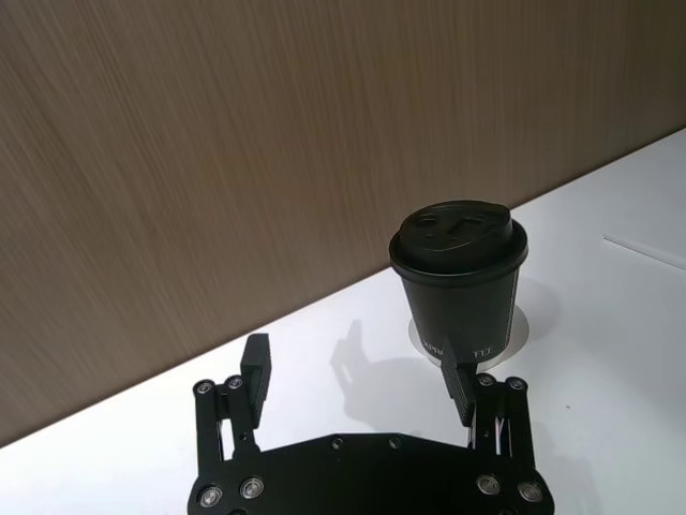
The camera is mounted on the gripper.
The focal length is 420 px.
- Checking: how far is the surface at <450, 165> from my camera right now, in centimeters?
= 43.8
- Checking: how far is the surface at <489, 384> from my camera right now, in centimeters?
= 15.2
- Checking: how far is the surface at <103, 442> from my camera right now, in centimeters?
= 31.9
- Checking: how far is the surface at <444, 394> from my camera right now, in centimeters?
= 29.4
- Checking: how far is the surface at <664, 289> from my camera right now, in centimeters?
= 33.7
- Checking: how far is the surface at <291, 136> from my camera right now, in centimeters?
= 35.2
